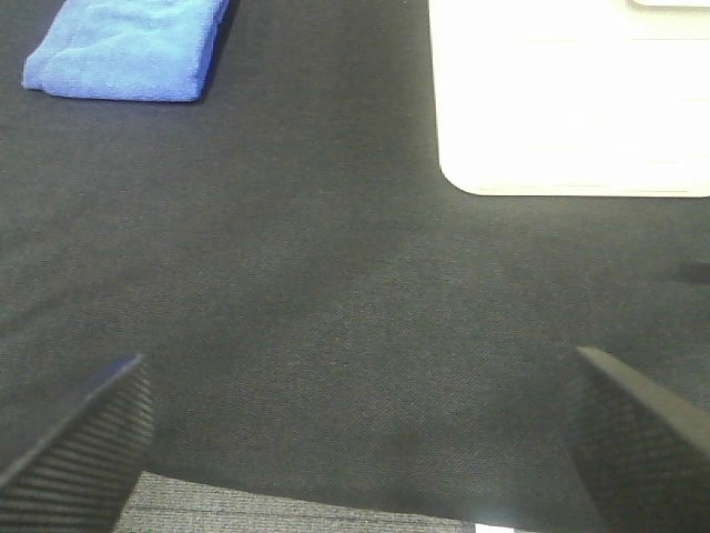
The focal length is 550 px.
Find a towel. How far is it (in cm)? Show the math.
Pixel: (104, 49)
Edge pixels: (36, 50), (212, 50)
Apparent size = 212 − 36 = 176 px
True size ≈ 15.9 cm
Depth = focal length × true size / apparent size = 550 × 15.9 / 176 = 49.7 cm
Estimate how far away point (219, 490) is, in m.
0.312
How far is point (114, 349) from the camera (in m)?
0.361
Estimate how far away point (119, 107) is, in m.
0.488
